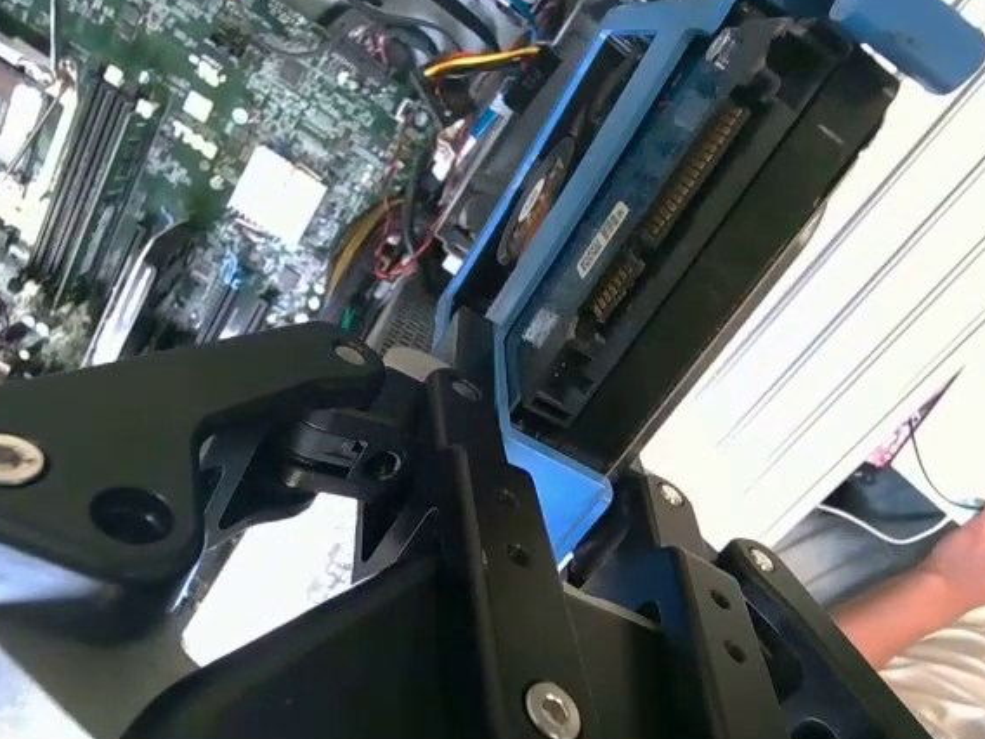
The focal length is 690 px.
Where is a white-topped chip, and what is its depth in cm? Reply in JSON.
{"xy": [278, 196], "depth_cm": 40.1}
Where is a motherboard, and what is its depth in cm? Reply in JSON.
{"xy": [170, 151], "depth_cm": 39.7}
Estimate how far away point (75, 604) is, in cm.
6.1
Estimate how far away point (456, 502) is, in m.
0.086
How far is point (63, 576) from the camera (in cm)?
5.9
